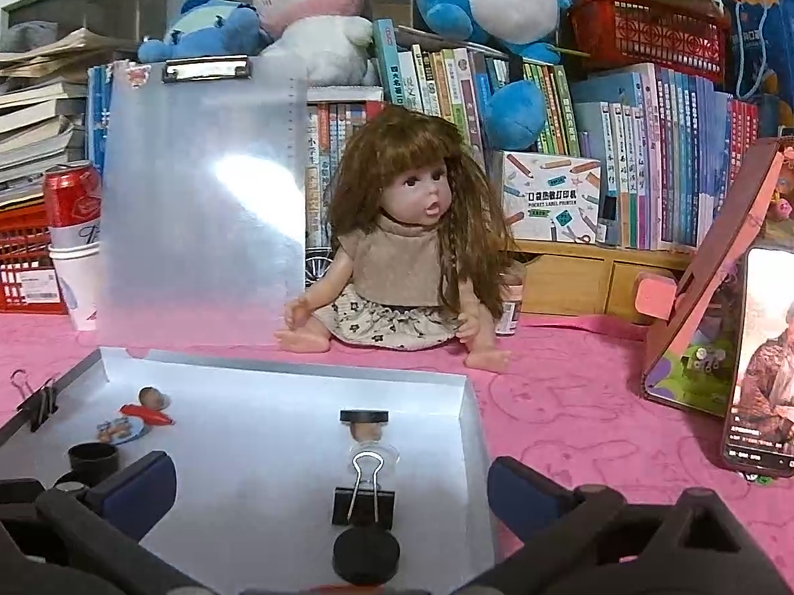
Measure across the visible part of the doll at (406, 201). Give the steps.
Real span ≈ 22.0 cm
Opposite edges: (392, 348), (415, 113)
Span in pixels = sqrt((415 - 392)^2 + (348 - 113)^2) = 236 px
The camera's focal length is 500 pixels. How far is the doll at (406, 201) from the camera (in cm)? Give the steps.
Depth = focal length * real span / span in pixels = 500 * 22.0 / 236 = 46.6 cm
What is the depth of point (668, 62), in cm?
45.0
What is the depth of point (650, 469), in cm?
29.6
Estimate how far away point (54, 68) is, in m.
0.46
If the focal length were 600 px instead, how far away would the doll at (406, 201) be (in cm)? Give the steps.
Depth = focal length * real span / span in pixels = 600 * 22.0 / 236 = 55.9 cm
